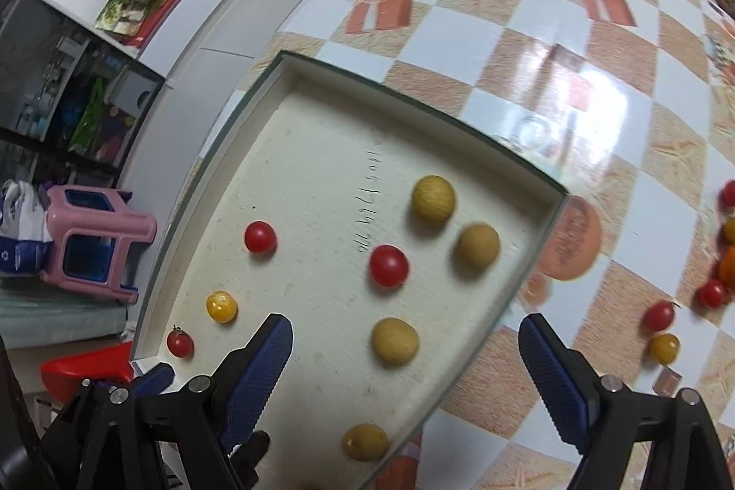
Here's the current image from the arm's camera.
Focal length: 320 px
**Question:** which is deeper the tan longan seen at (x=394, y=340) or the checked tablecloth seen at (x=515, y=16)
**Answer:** the checked tablecloth

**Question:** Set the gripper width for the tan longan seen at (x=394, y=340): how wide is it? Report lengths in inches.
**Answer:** 1 in

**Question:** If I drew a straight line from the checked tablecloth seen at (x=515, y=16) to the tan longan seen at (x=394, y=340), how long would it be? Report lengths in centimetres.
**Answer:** 25 cm

